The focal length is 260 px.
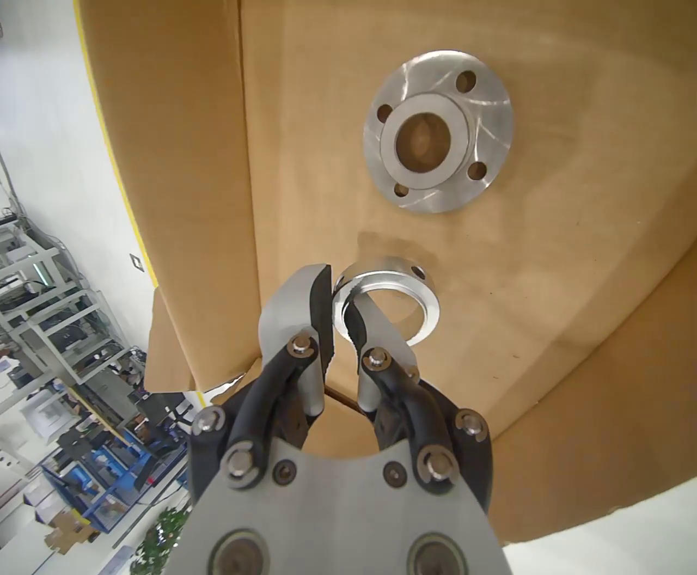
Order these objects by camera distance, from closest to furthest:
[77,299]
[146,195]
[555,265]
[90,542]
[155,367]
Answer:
[555,265] → [146,195] → [155,367] → [77,299] → [90,542]

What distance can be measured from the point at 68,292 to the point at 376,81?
401.2 cm

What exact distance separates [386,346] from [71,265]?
12.404 feet

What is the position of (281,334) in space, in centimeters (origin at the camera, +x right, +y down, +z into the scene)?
(-2.1, 1.5, 9.3)

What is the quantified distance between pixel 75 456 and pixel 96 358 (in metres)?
1.155

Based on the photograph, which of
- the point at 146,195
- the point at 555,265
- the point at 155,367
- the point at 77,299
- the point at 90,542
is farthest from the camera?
the point at 90,542

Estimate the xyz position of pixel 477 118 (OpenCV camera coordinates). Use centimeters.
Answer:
(4.7, -6.0, 8.7)

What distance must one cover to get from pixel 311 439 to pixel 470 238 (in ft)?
0.623

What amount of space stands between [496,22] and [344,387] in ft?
0.738

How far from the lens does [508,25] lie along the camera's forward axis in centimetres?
7.4

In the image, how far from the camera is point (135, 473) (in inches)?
136.61

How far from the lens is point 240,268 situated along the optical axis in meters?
0.188

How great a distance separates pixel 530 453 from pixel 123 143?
9.93 inches

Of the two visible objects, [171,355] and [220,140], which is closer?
[220,140]

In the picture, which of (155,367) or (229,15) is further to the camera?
(155,367)

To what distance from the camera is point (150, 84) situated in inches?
4.05

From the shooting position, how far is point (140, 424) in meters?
2.879

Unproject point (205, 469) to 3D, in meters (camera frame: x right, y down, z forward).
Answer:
(-0.035, 0.046, 0.065)

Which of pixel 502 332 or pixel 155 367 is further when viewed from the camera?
pixel 155 367

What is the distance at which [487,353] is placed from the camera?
137 millimetres

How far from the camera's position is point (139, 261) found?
183.8cm

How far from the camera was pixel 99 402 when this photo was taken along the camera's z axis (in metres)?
2.839

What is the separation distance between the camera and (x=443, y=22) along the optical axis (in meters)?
0.081
